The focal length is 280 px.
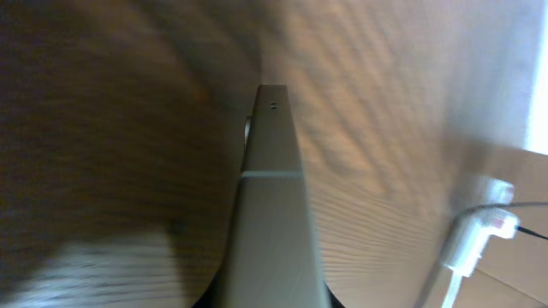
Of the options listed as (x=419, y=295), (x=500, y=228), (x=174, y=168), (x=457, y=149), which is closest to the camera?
(x=174, y=168)

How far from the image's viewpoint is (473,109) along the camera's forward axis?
302 mm

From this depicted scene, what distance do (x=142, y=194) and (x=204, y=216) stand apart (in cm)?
2.4

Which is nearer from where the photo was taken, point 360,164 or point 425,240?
point 360,164

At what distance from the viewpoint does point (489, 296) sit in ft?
2.656

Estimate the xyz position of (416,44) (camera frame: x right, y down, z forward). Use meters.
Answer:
(0.083, -0.065, 0.163)

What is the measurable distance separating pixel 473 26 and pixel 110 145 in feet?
0.878

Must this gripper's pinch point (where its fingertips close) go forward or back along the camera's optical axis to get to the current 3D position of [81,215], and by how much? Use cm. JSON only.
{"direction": "back", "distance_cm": 2.5}

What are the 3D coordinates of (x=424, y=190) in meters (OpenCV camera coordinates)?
(0.144, 0.035, 0.270)

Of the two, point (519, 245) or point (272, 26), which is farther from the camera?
point (519, 245)

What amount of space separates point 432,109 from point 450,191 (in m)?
0.185

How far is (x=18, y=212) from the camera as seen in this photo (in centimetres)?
6.2

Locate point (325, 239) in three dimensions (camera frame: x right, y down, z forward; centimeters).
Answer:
(2.9, 5.1, 16.4)

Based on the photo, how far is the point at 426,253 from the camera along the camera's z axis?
0.377m

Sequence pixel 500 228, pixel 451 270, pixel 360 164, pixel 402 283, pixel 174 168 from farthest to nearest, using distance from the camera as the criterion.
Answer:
pixel 451 270 → pixel 500 228 → pixel 402 283 → pixel 360 164 → pixel 174 168

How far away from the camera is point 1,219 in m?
0.060

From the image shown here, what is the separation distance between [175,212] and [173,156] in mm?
19

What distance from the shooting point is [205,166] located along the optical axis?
0.091 metres

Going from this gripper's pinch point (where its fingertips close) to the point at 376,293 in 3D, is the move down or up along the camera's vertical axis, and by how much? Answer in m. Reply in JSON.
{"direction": "down", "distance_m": 0.104}

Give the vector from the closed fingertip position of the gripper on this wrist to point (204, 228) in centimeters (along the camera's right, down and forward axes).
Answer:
(-2.5, -0.7, 0.4)

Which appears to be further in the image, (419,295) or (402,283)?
(419,295)

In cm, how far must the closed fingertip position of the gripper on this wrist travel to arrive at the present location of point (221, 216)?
2.3

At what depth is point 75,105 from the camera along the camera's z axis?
0.063 metres

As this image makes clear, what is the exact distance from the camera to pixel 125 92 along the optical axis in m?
0.069

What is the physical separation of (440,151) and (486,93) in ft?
0.398

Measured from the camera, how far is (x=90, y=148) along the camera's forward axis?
0.067 meters

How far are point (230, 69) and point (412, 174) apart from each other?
0.650ft
